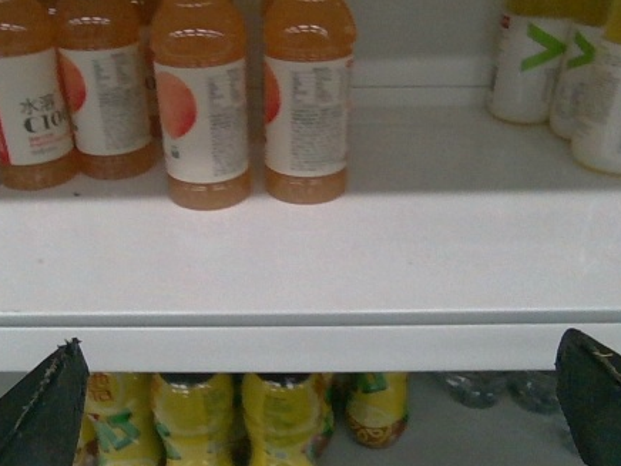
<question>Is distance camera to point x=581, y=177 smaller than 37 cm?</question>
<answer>no</answer>
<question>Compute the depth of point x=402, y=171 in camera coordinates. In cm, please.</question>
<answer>47.5 cm</answer>
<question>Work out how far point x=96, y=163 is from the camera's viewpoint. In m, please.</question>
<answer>0.441 m</answer>
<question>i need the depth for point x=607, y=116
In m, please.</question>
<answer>0.450 m</answer>
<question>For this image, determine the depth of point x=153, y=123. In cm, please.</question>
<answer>47.2 cm</answer>
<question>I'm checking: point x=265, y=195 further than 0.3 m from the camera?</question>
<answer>yes</answer>
